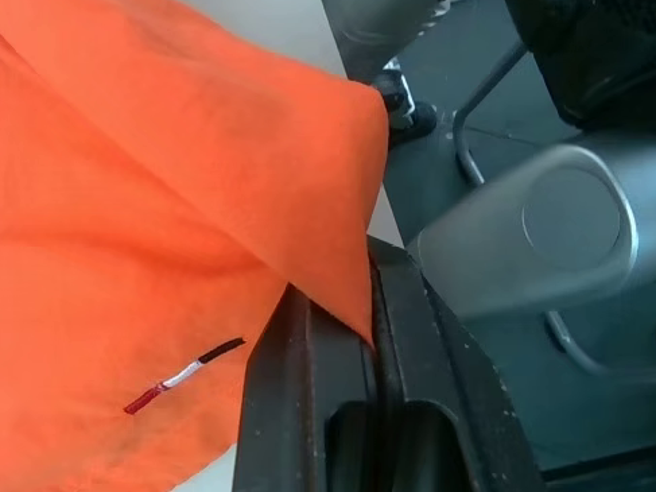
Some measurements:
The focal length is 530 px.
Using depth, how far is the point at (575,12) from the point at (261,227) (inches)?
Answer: 12.1 inches
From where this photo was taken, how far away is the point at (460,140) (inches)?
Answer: 37.0 inches
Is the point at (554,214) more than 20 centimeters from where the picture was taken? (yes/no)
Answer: Yes
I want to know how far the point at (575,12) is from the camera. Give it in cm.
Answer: 30.6 centimeters
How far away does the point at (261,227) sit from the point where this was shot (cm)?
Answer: 7.1 centimeters
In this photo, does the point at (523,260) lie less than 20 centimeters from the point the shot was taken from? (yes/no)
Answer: No
